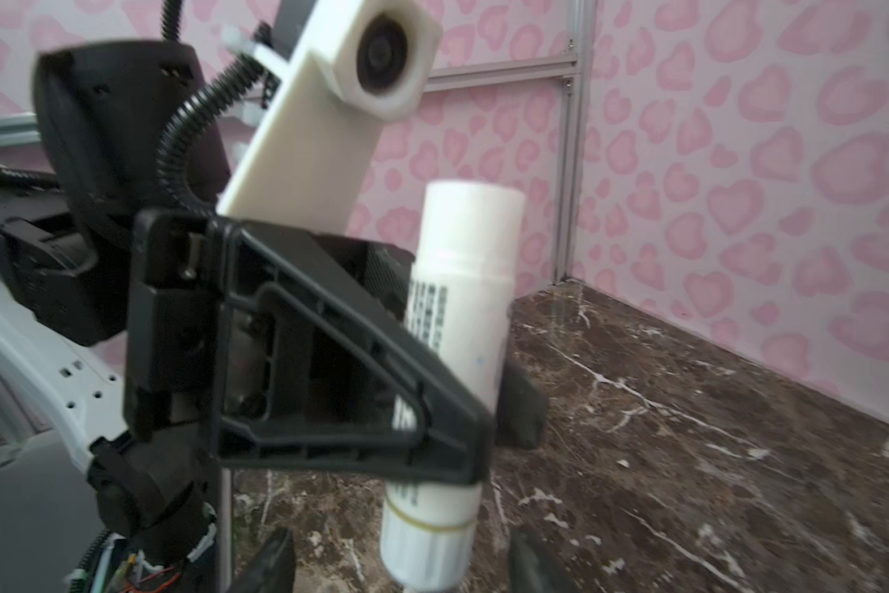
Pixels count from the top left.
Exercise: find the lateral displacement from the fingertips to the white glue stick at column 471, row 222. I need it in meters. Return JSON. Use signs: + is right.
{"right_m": 0.017}
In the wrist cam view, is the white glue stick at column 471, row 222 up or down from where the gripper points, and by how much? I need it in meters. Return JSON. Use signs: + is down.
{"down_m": -0.065}
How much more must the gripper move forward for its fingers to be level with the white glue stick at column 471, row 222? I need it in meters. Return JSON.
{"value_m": 0.018}
